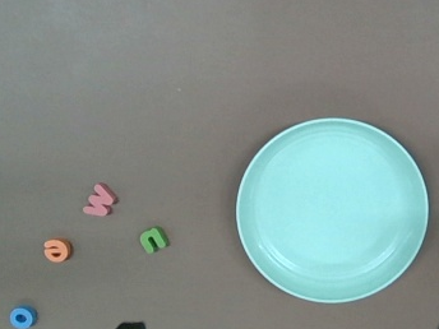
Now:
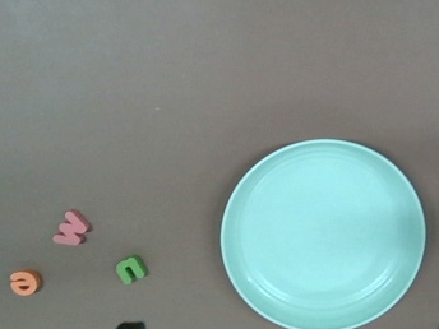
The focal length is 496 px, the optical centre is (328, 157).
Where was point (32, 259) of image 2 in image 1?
[64, 228]
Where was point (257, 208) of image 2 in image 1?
[270, 183]
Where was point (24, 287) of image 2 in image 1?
[56, 254]
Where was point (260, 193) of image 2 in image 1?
[274, 169]
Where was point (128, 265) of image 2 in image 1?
[150, 236]
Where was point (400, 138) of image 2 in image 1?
[405, 119]
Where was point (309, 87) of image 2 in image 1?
[320, 70]
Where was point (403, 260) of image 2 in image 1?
[408, 235]
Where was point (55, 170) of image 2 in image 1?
[85, 146]
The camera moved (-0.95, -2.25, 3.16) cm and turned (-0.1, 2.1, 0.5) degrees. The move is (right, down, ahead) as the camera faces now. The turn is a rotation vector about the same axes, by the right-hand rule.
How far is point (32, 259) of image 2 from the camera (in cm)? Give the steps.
In image 1: (64, 228)
Lens distortion: small
Corrected for the turn = (64, 228) rotated by (0.1, -2.1, -0.5) degrees = (41, 231)
Parallax in y = 231 - 259 = -28 px
Pixels from centre = 231 - 157 = 74 px
Depth = (focal length * move down - pixels from centre * move ahead) / parallax = (496 * (-2.25) - 74 * 3.16) / (-28) = (-1116 - 233.84) / (-28) = -1349.84 / (-28) = 48.2 cm
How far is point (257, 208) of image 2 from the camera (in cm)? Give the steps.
In image 1: (270, 183)
Lens distortion: small
Corrected for the turn = (270, 183) rotated by (0.1, -2.1, -0.5) degrees = (252, 183)
Parallax in y = 183 - 208 = -25 px
Pixels from centre = 183 - 157 = 26 px
Depth = (focal length * move down - pixels from centre * move ahead) / parallax = (496 * (-2.25) - 26 * 3.16) / (-25) = (-1116 - 82.16) / (-25) = -1198.16 / (-25) = 47.9 cm
